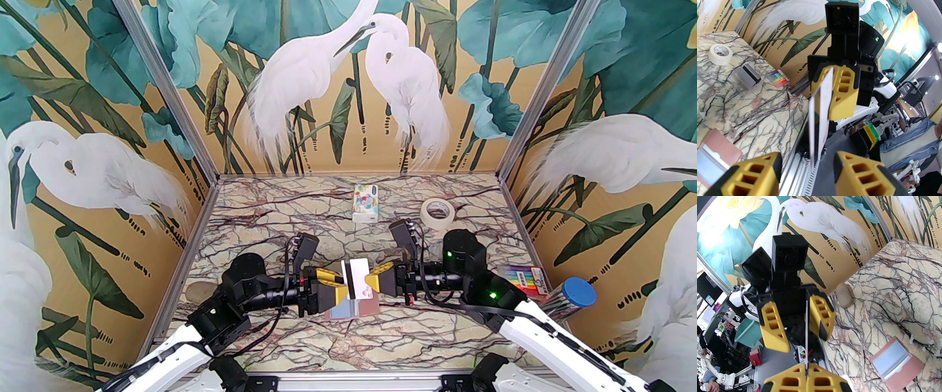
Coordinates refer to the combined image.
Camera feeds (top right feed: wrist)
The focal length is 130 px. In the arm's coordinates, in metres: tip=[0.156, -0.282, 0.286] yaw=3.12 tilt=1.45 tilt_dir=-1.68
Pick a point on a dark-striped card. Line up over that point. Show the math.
Dark-striped card: at (745, 76)
Going straight down, the gripper lands at: (801, 153)
Error right in the picture ≈ -0.101 m
Error up in the picture ≈ 0.363 m
Picture right, in the arm's axes = (cos(yaw), sin(yaw)) = (cos(3.12), sin(3.12)) = (-1.000, 0.022)
Picture up, in the arm's axes = (-sin(yaw), cos(yaw)) = (-0.022, -1.000)
Move = error right × picture right + error up × picture up = -0.101 × (-1.000, 0.022) + 0.363 × (-0.022, -1.000) = (0.093, -0.365) m
Target = tip + move = (0.156, -0.282) + (0.093, -0.365) = (0.249, -0.647) m
Distance to move = √(0.093² + (-0.365)²) = 0.377 m
Lined up before the move (within 0.02 m)? 0.377 ≥ 0.02, so no
